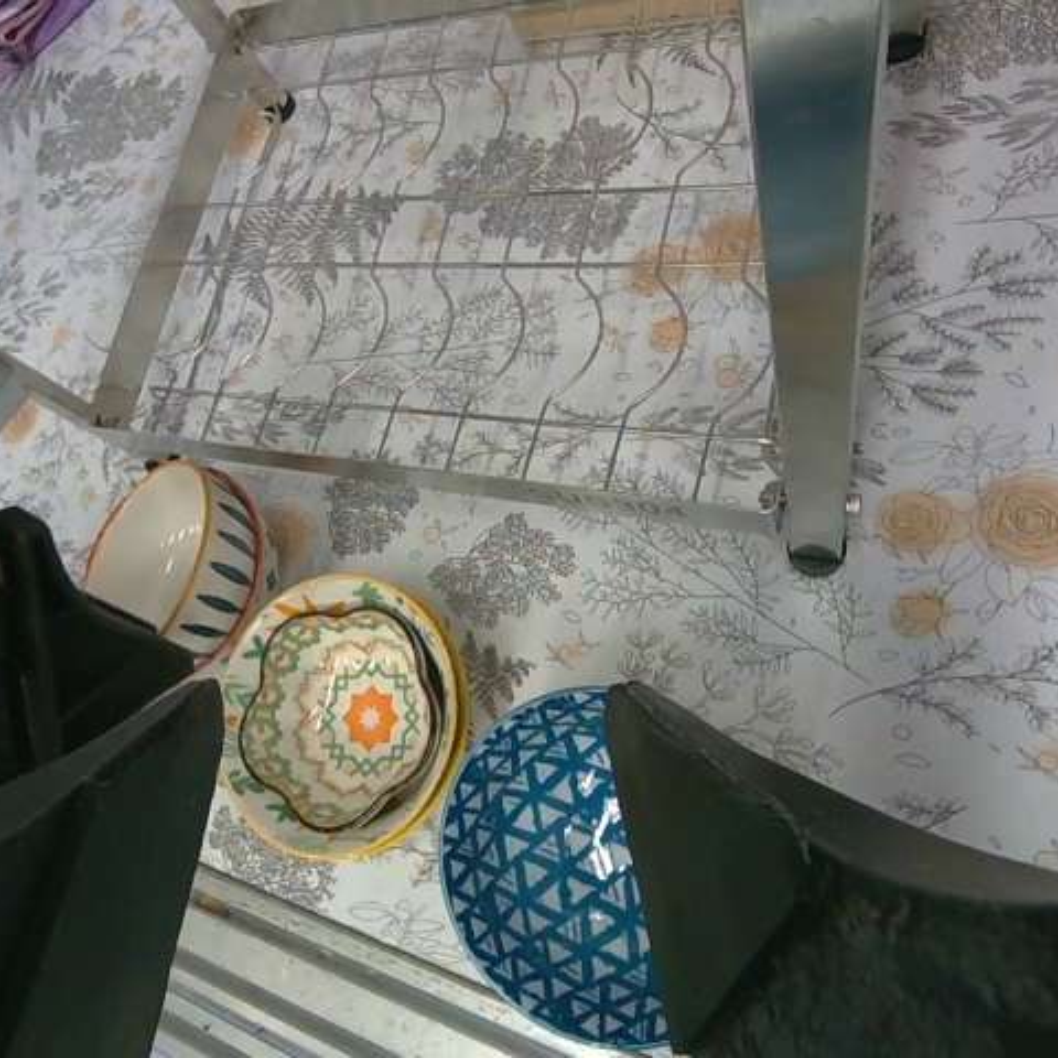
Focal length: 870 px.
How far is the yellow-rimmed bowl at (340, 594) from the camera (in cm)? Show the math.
True size: about 11.9 cm
Opposite edges: (344, 576), (344, 858)
Size in pixels = 858 - 576 = 282 px
Distance = focal length * true size / size in pixels = 870 * 11.9 / 282 = 36.7 cm
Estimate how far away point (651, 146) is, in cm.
45.4
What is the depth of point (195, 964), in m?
0.088
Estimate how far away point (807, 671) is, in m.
0.357
